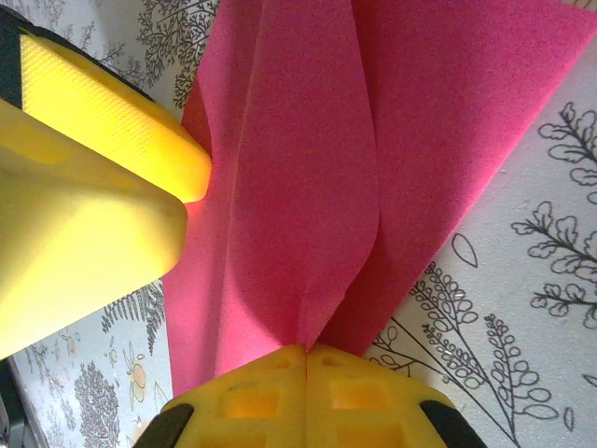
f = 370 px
Distance of the paper at x=449, y=78 from the lens?
Answer:
6.7 cm
Which direction and how far sideways to align the fingertips with the paper at x=449, y=78?
Answer:
right 2.6 cm
